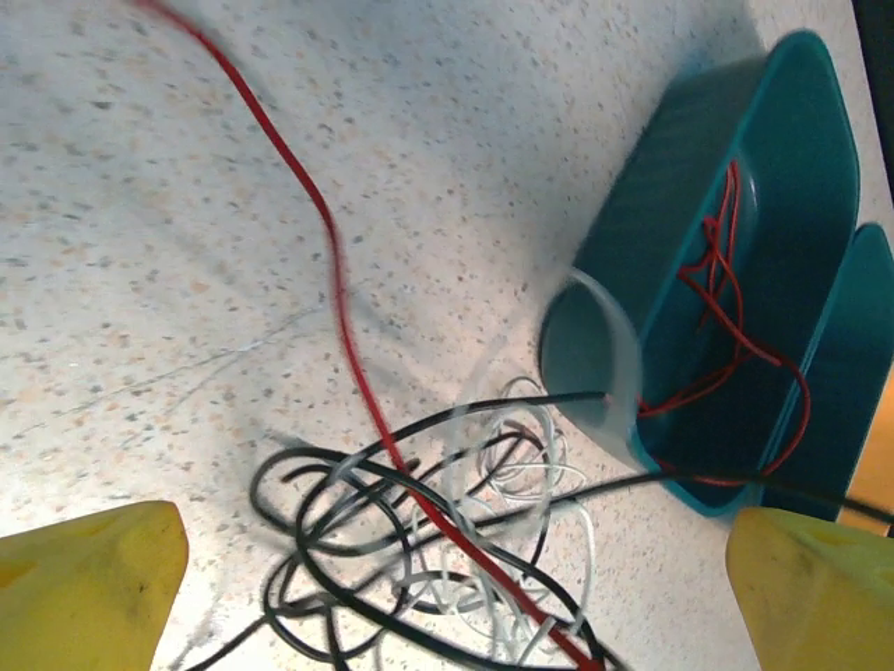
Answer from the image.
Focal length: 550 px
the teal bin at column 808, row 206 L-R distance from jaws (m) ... right by 0.236
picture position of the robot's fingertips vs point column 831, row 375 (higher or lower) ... lower
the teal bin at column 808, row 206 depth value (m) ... 0.361
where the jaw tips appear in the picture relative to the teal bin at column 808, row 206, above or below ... below
